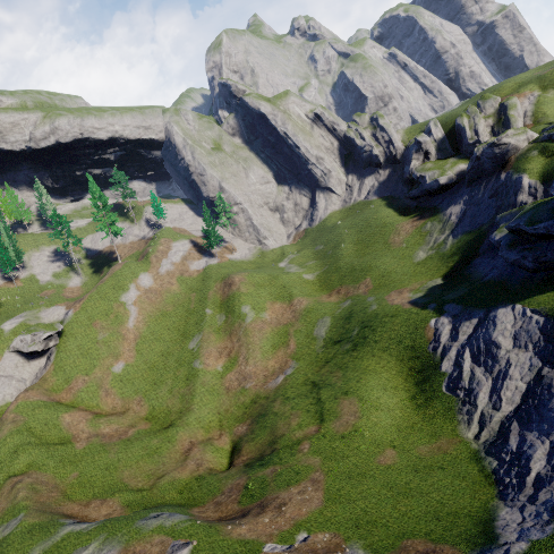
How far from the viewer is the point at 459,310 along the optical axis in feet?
121

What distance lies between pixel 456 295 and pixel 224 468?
30.0 metres

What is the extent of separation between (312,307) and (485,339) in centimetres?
2385

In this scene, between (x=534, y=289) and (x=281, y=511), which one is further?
(x=534, y=289)

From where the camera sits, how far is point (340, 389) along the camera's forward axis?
121ft

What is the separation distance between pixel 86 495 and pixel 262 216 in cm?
5893

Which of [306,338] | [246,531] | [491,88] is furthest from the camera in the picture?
[491,88]

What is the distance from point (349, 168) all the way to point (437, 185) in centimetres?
2267

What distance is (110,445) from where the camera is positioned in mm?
37701

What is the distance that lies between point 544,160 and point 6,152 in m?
91.0

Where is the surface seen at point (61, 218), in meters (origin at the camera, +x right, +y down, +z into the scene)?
(-41.48, -11.27, 67.38)

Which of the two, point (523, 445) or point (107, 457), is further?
point (107, 457)

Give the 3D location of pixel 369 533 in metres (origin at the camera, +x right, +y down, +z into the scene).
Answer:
(5.61, 15.60, 21.54)

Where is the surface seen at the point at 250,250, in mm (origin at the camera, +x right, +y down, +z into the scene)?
(-5527, -5135, 74050)

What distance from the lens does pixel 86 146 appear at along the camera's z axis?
77473mm

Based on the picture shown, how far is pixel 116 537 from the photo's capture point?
2227 centimetres

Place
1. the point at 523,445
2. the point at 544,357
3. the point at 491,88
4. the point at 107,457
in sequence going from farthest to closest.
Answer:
1. the point at 491,88
2. the point at 107,457
3. the point at 544,357
4. the point at 523,445

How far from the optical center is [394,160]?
2861 inches

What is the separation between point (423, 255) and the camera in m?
52.9

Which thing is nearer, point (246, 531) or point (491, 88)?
point (246, 531)

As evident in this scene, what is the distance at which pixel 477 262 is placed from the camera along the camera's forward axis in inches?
1755

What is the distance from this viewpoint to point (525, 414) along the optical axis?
2664cm

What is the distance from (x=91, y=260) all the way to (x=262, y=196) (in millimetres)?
38825
